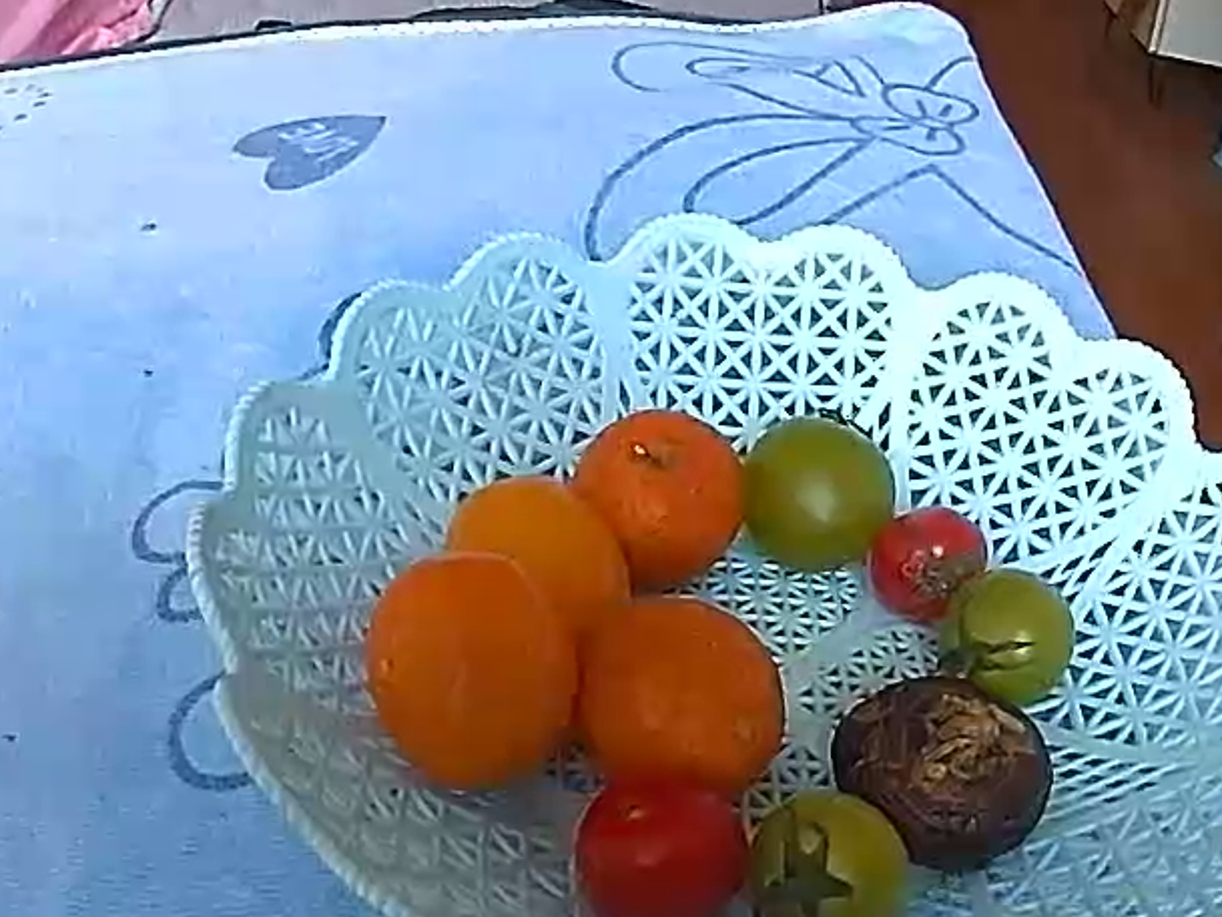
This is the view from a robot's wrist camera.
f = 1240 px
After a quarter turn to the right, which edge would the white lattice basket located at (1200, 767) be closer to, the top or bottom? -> bottom
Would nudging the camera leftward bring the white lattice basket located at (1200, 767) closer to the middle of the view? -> no
